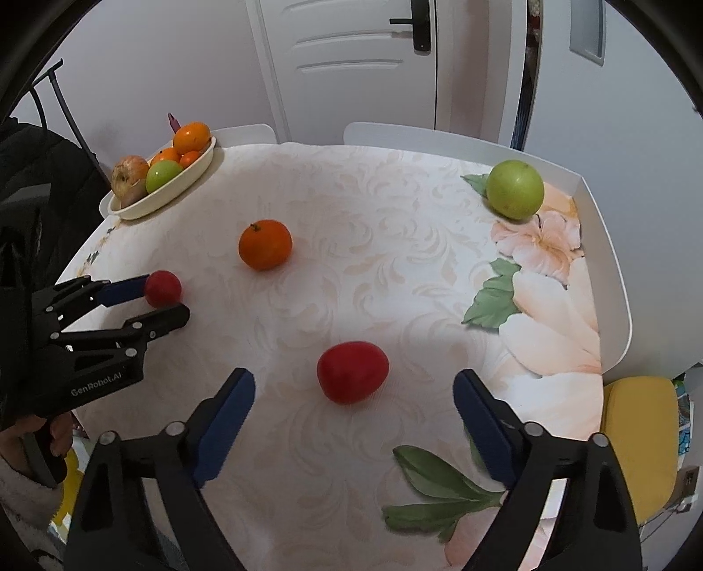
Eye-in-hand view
- How far does the surface at (549, 145) lie from the point of view of this shot in m? Leave out the unit.
= 0.220
- How far does the surface at (423, 322) lie from the point of view of this shot in m? Leave out the unit.
= 0.151
- How far does the surface at (177, 167) lie from the point of view of this shot in m? Leave out the unit.
= 0.253
- How far does the surface at (343, 161) lie from the point of view of this shot in m? Leave out the unit.
= 0.265
